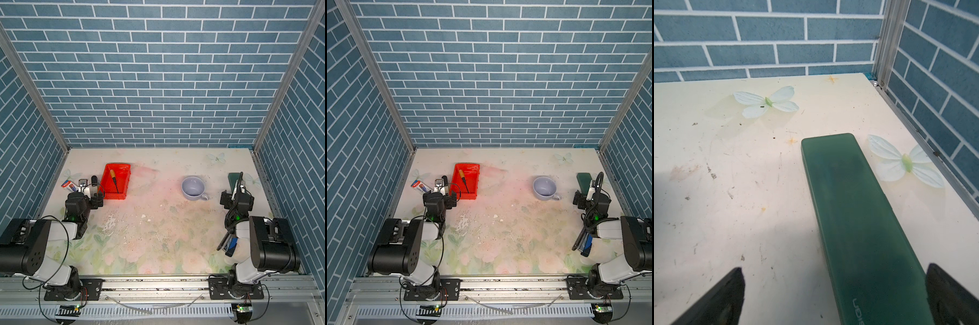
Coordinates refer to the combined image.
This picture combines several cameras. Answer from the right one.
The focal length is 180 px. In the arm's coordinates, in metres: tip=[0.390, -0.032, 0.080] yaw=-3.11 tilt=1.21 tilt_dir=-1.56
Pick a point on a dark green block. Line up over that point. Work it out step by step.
Dark green block: at (851, 210)
Spot straight below the gripper: (824, 299)
Gap right in the image ≈ 0.025 m
Gap up in the image ≈ 0.064 m
Image right, in the arm's axes = (cos(yaw), sin(yaw)) = (cos(-3.11), sin(-3.11)) = (-1.000, -0.032)
Image up, in the arm's axes = (-sin(yaw), cos(yaw)) = (0.032, -1.000)
Move = gap right * image right + gap up * image up = 0.025 * (-1.000, -0.032) + 0.064 * (0.032, -1.000) = (-0.023, -0.065) m
Target = tip + move = (0.390, -0.032) + (-0.023, -0.065) = (0.367, -0.097) m
Distance to move = sqrt((-0.023)^2 + (-0.065)^2) = 0.069 m
Lined up before the move (within 0.02 m)? 0.069 >= 0.02, so no
